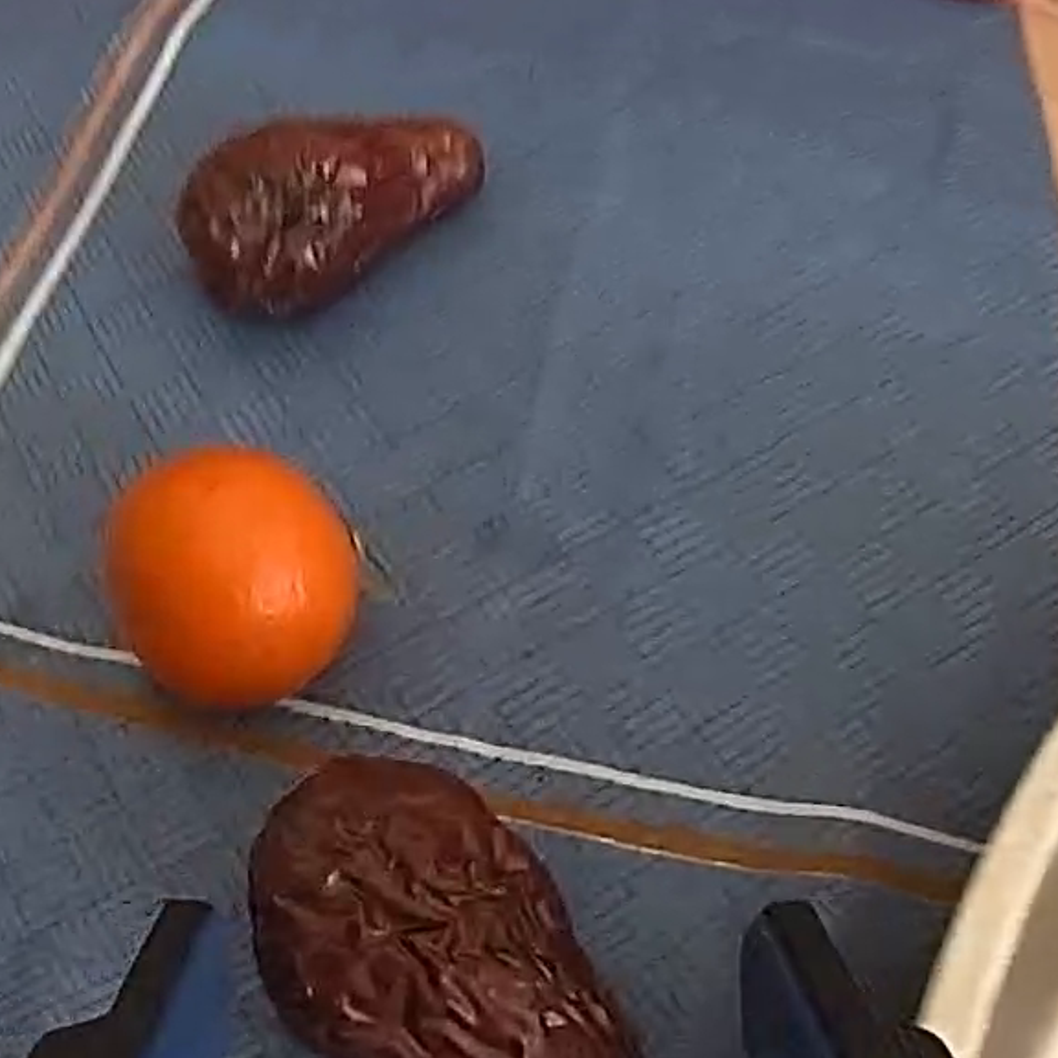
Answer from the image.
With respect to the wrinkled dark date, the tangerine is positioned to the left in the frame.
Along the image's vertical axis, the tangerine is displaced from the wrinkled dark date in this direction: up.
